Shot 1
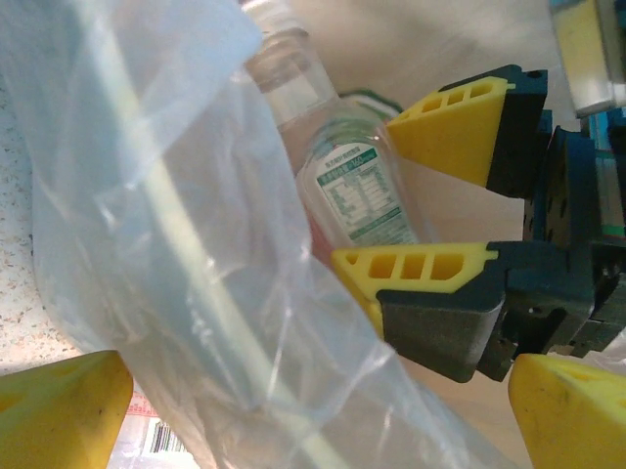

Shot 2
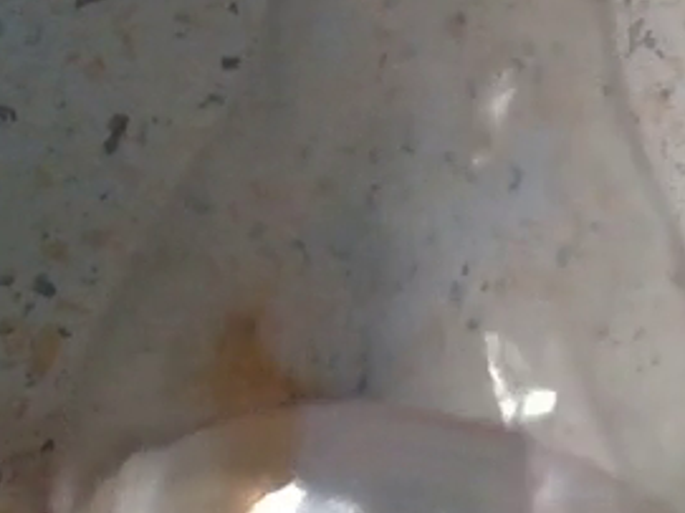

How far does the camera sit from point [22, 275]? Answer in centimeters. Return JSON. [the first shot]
{"result_cm": 26.5}
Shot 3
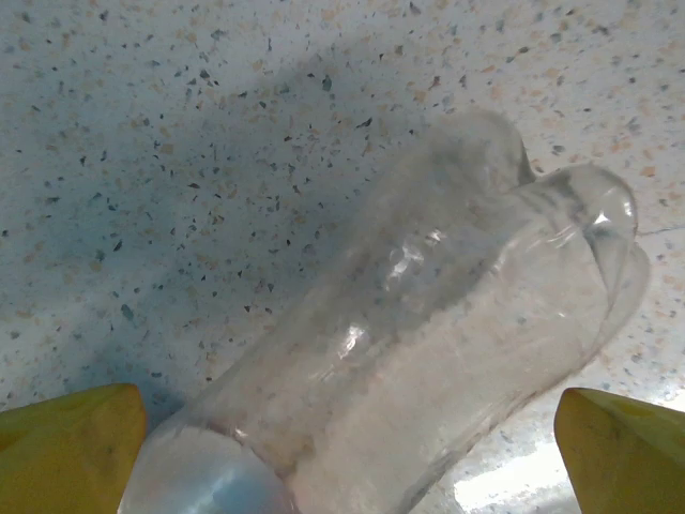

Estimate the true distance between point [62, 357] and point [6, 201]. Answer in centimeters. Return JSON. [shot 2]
{"result_cm": 1.9}
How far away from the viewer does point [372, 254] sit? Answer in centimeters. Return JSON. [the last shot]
{"result_cm": 12.9}
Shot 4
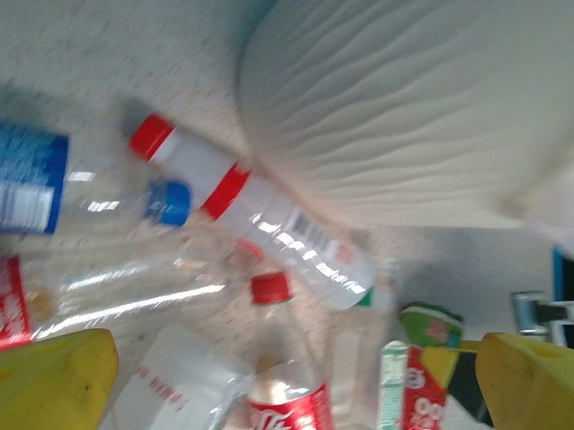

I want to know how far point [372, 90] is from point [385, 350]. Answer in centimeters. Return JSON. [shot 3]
{"result_cm": 7.9}
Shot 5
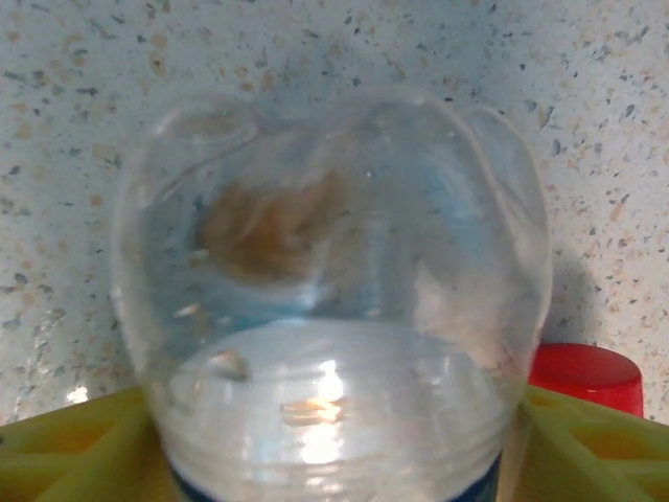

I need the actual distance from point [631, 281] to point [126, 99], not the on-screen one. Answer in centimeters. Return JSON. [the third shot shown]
{"result_cm": 16.7}
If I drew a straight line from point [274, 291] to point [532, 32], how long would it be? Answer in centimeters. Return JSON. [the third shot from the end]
{"result_cm": 11.0}
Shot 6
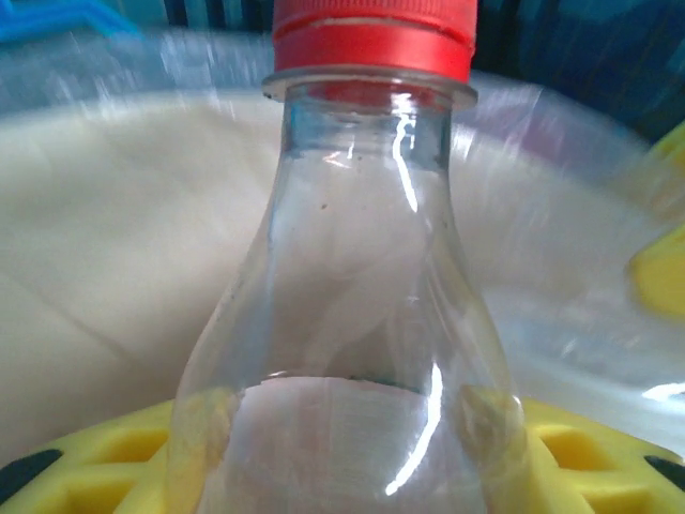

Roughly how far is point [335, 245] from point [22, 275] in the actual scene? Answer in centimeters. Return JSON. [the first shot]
{"result_cm": 23.7}
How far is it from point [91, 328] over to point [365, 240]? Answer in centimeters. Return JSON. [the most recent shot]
{"result_cm": 14.5}
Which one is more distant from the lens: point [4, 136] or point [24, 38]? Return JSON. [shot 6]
{"result": "point [24, 38]"}
